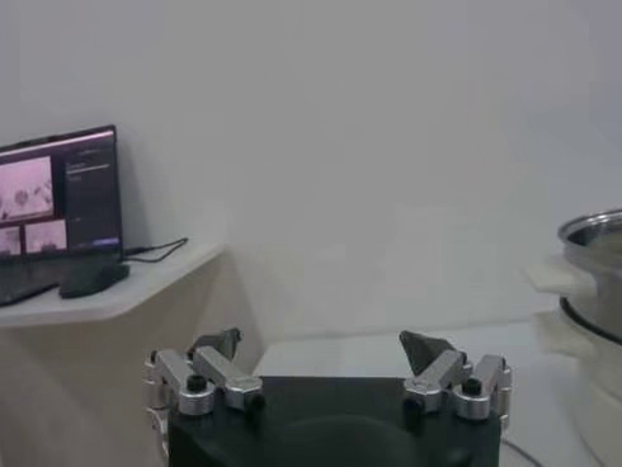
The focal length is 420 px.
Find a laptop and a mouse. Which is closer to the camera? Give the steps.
Laptop: at (45, 192), depth ~ 82.7 cm
Mouse: at (93, 277), depth ~ 55.5 cm
Comparison: 55.5 < 82.7
Closer to the camera: mouse
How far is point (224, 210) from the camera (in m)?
0.813
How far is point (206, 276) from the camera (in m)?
0.842
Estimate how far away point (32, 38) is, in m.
0.842
